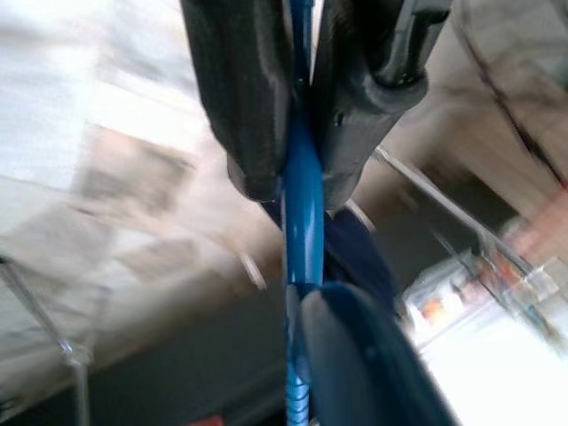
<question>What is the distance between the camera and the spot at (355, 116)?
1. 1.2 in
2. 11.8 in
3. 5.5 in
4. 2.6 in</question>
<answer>4. 2.6 in</answer>
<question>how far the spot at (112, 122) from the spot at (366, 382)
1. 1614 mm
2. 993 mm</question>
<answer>2. 993 mm</answer>
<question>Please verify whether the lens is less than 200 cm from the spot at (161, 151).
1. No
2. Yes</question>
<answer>2. Yes</answer>
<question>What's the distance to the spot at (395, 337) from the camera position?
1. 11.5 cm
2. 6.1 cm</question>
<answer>2. 6.1 cm</answer>
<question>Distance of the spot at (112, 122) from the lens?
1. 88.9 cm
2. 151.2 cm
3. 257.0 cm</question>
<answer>1. 88.9 cm</answer>
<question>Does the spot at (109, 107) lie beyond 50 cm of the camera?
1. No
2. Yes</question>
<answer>2. Yes</answer>
